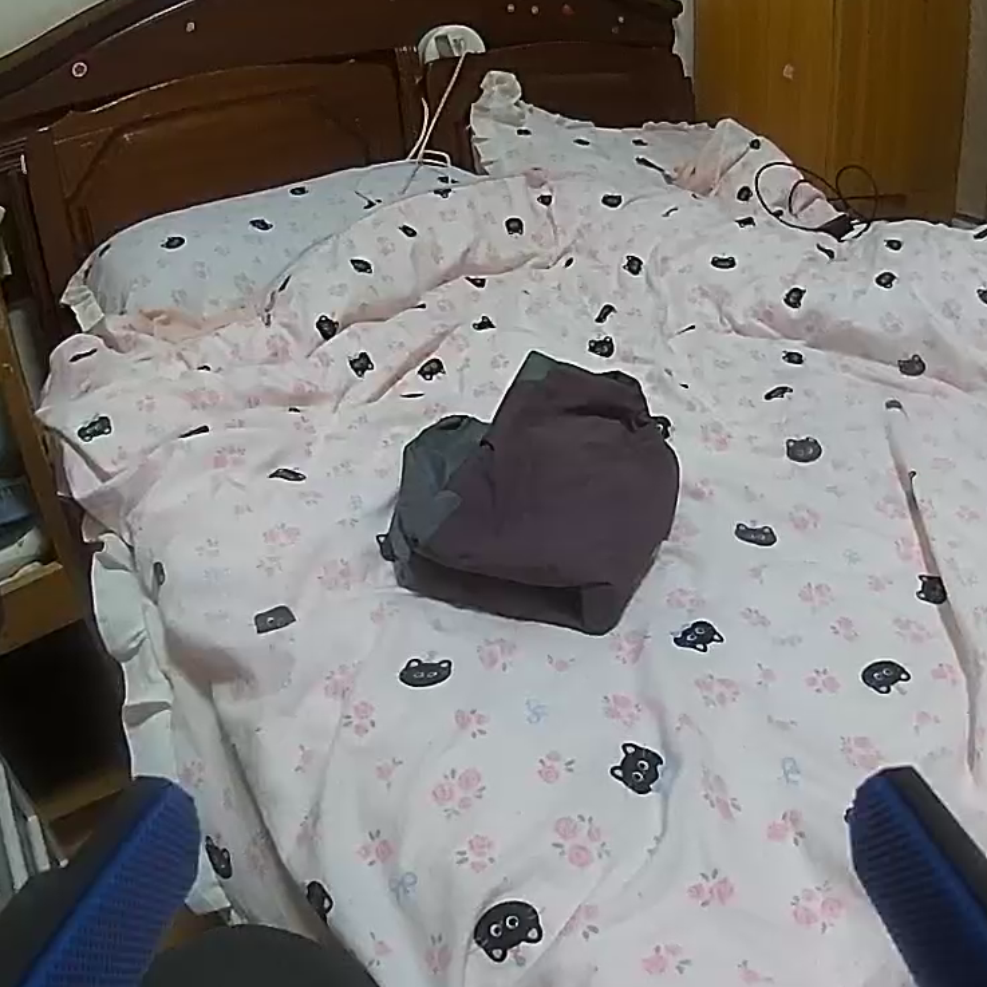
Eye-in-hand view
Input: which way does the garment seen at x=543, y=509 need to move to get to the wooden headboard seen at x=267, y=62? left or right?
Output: Left
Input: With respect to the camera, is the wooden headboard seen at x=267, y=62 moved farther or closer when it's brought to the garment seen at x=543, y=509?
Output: Closer
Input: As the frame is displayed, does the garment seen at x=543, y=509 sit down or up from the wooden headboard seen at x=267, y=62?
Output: Down
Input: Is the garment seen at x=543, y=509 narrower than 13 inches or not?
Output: Yep
